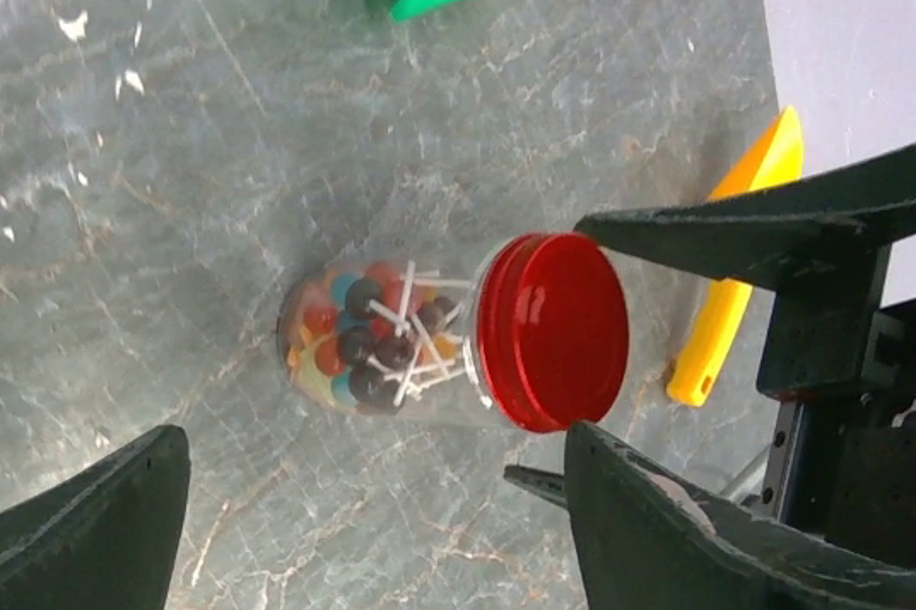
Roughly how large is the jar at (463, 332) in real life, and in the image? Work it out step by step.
True size ≈ 13.4 cm
Edges: (279, 332), (628, 332)
Size in pixels = 628 - 279 = 349 px
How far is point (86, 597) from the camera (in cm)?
9.6
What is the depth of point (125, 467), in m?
0.117
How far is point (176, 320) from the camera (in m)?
0.273
